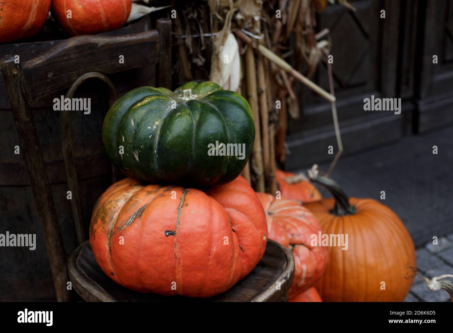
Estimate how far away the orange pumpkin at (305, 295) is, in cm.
242.4
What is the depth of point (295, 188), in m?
3.24
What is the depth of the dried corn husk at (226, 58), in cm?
243.2
